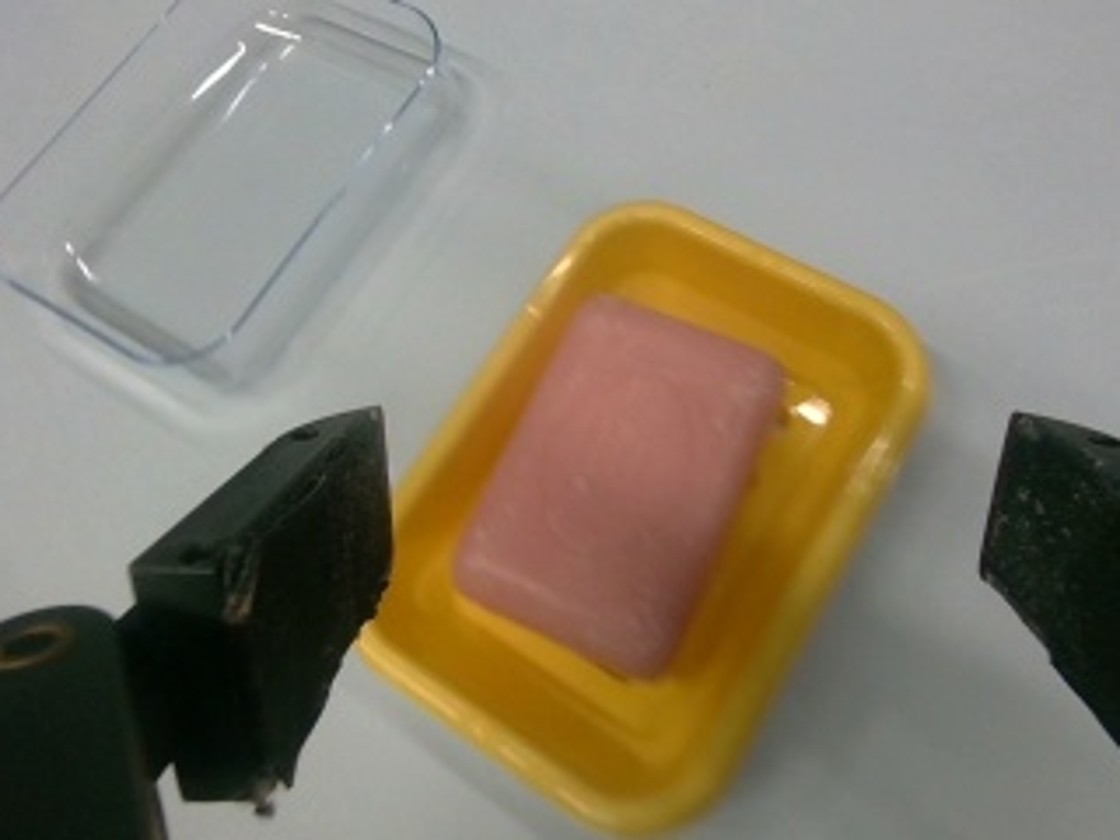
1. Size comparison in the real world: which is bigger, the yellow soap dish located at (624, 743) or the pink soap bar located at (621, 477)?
The yellow soap dish.
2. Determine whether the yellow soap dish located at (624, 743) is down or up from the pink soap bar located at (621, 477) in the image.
Down.
